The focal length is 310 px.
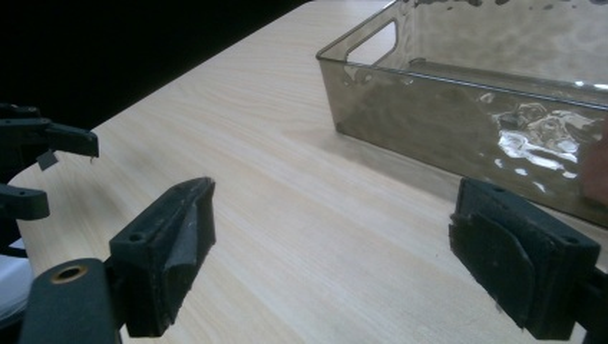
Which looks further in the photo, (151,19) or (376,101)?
(151,19)

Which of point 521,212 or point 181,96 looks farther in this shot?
point 181,96

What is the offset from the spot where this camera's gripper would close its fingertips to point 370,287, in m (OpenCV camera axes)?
(0.031, 0.063, 0.074)

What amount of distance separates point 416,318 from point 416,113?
12.9 cm

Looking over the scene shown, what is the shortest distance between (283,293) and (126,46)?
868mm

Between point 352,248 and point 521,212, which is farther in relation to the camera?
point 352,248

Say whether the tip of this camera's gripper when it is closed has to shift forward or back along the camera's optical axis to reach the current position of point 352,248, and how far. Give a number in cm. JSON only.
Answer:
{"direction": "forward", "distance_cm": 9.6}

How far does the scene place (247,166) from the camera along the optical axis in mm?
298

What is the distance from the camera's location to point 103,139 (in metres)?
0.41

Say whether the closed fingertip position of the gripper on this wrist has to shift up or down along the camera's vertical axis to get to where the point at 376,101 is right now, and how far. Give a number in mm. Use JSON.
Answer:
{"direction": "up", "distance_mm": 60}

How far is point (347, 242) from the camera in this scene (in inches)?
8.34

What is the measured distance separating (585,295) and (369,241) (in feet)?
0.49

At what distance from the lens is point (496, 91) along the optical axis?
6.47 inches

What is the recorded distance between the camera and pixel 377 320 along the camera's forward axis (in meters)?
0.17

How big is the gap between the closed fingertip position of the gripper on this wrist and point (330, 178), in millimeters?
147

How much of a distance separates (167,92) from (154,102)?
0.094ft

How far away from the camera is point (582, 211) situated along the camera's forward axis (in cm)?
17.6

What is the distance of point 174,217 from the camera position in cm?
7.3

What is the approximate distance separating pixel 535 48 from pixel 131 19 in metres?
0.89

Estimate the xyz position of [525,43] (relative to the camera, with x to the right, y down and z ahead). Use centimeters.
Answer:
(19.8, -11.4, 27.6)

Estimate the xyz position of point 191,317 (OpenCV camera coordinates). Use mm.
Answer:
(-73, 95, 201)

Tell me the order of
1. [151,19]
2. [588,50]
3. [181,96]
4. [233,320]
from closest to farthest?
[233,320], [588,50], [181,96], [151,19]

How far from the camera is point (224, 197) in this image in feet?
0.90

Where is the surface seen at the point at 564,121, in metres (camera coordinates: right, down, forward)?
(0.127, -0.025, 0.151)

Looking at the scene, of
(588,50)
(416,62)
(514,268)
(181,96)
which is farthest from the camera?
(181,96)

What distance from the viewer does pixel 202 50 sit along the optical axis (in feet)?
3.34
